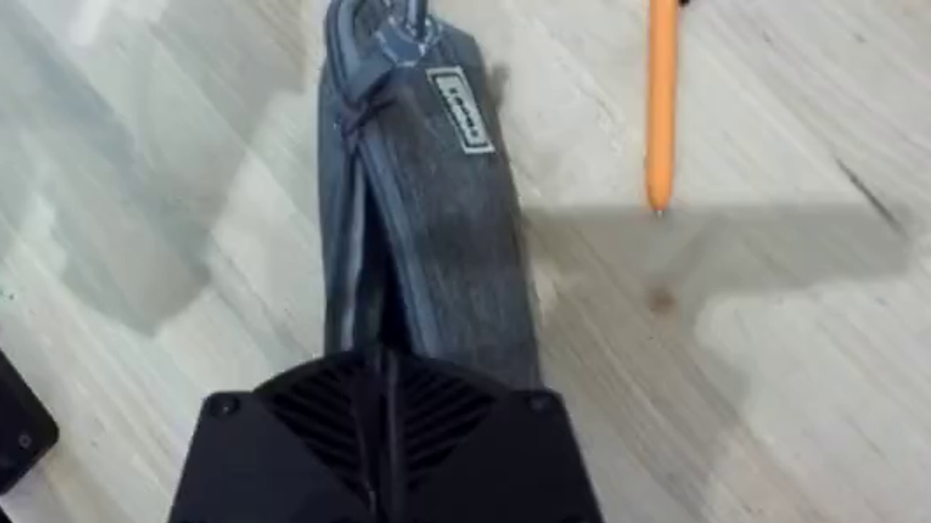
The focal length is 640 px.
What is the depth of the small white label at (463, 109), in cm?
23.8
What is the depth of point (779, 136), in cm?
25.8
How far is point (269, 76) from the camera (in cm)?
31.4
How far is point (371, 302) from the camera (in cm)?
21.4
